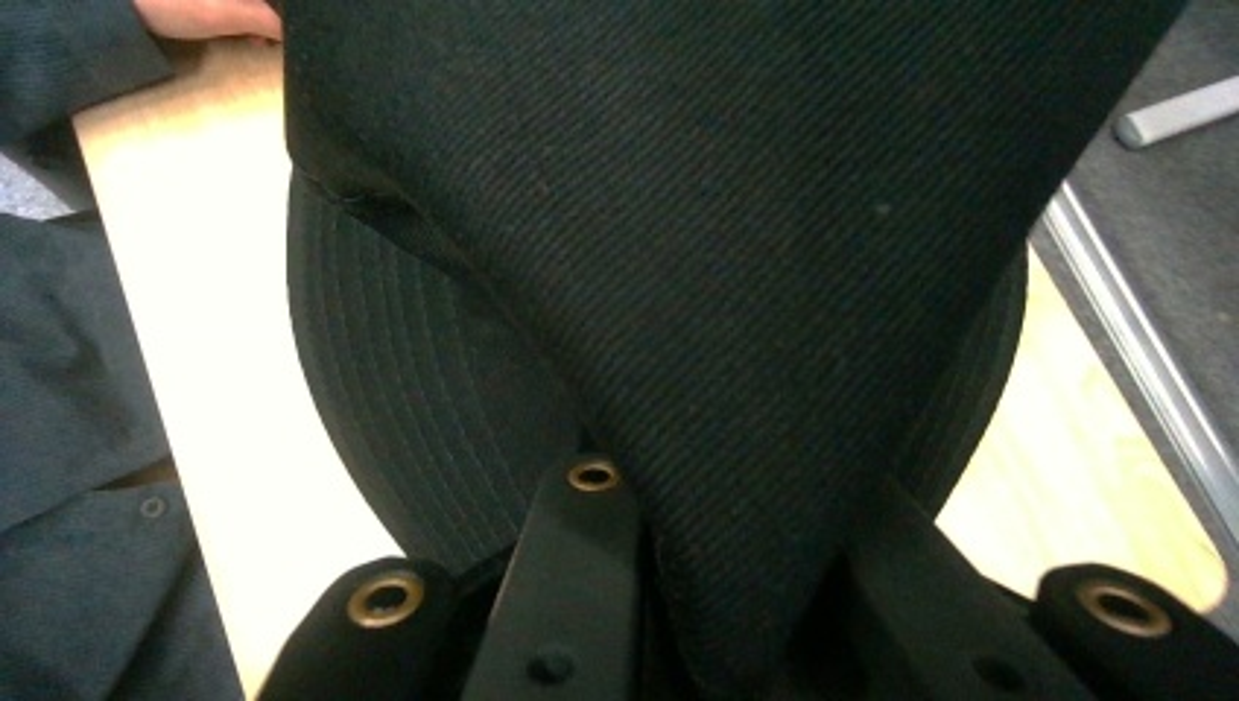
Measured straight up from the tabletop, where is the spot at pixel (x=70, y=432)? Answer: 1.6 cm.
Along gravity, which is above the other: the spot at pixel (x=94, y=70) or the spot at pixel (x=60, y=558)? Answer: The spot at pixel (x=94, y=70).
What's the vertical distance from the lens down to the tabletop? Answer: 41.5 cm.
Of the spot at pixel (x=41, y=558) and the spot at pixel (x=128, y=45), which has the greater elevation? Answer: The spot at pixel (x=128, y=45).
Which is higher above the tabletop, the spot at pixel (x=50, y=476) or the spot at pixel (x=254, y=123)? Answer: The spot at pixel (x=50, y=476).
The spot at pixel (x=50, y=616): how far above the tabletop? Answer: 1.7 cm.
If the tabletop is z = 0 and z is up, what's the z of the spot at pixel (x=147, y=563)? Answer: 0.0 cm.
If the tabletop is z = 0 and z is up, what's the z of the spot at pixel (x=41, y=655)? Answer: 1.8 cm.
